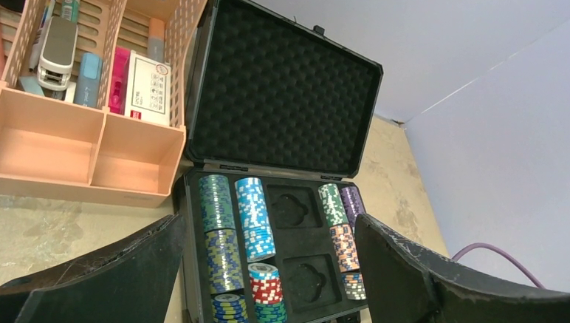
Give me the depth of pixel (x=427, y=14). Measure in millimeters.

647 millimetres

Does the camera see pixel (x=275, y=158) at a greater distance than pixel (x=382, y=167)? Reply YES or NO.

NO

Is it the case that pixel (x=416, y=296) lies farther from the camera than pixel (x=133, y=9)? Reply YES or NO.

NO

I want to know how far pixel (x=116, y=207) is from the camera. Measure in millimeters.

365 millimetres

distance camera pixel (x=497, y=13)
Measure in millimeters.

675 millimetres

